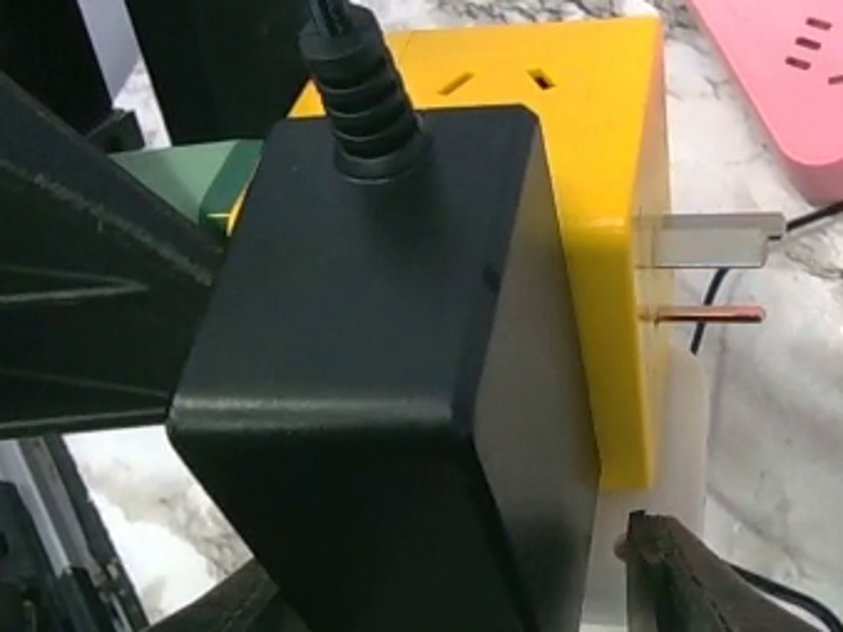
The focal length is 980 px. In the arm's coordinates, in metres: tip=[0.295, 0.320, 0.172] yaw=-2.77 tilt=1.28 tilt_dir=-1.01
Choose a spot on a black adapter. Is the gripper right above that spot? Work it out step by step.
Black adapter: at (381, 416)
Spot straight below the gripper: (590, 570)
Offset right in the image ≈ 0.032 m, ignoring height (the point only appears left of the landing spot because of the viewpoint)
Offset up in the image ≈ -0.005 m, ignoring height (the point only appears above the landing spot because of the viewpoint)
Image right, in the arm's axes = (cos(yaw), sin(yaw)) = (cos(-2.77), sin(-2.77)) = (-0.932, -0.363)
Image up, in the arm's axes = (-sin(yaw), cos(yaw)) = (0.363, -0.932)
Move = offset right × image right + offset up × image up = 0.032 × (-0.932, -0.363) + (-0.005) × (0.363, -0.932) = (-0.032, -0.007) m
Target = tip + move = (0.295, 0.320) + (-0.032, -0.007) = (0.263, 0.313) m
Distance to move = √((-0.032)² + (-0.007)²) = 0.033 m
Lined up (within 0.02 m)? 0.033 ≥ 0.02, so no
